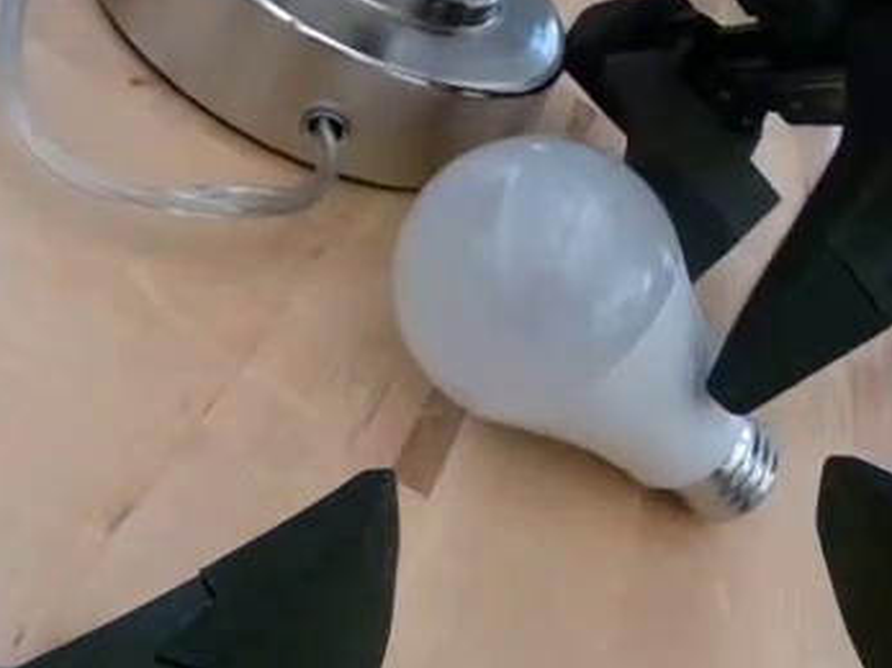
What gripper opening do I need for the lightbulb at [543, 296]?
51 millimetres
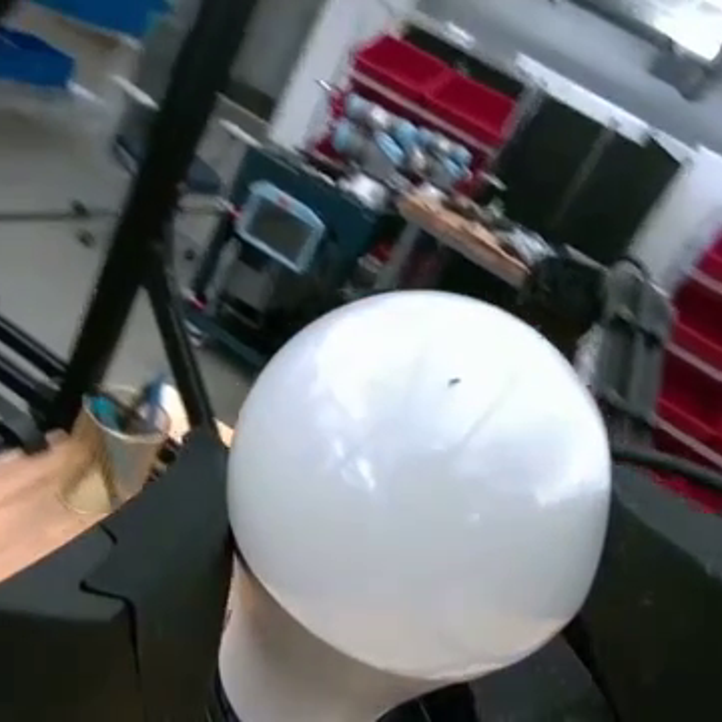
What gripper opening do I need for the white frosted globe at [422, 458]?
52 millimetres
